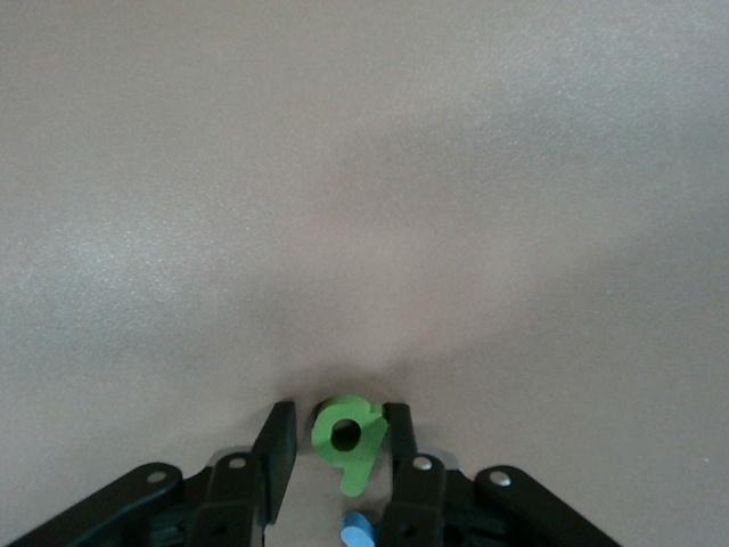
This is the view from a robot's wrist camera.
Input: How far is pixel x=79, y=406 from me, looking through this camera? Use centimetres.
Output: 15.7 cm
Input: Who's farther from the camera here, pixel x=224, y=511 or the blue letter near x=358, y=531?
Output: the blue letter near x=358, y=531
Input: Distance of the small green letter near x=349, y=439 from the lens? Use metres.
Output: 0.156 m
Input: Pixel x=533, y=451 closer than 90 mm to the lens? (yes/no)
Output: no
